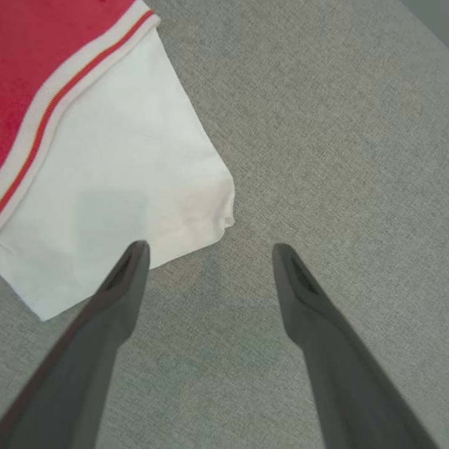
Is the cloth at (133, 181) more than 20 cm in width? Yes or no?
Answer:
No
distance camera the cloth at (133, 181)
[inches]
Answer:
6.7 in
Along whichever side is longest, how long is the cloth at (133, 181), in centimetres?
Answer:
13.8 cm
